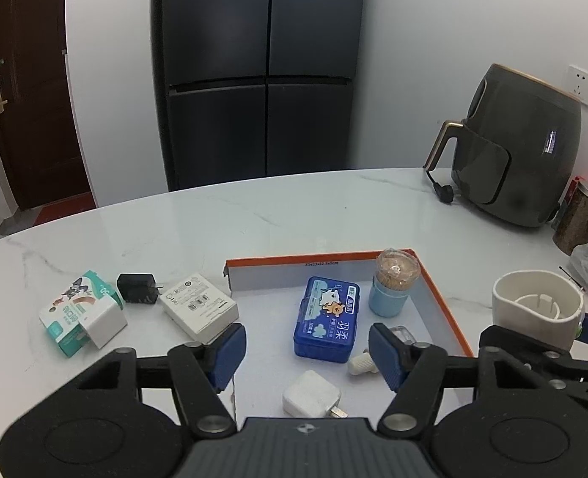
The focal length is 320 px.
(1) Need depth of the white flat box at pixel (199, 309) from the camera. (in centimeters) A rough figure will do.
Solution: Roughly 31 centimeters.
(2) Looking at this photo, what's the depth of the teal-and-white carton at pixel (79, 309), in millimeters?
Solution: Roughly 290 millimeters.
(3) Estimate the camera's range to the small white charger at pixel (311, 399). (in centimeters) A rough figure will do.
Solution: Roughly 23 centimeters.
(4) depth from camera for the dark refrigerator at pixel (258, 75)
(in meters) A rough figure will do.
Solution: Roughly 1.13 meters.
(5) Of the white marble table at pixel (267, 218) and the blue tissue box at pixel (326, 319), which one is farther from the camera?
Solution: The white marble table.
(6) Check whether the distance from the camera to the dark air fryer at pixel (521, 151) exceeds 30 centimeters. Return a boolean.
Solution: True
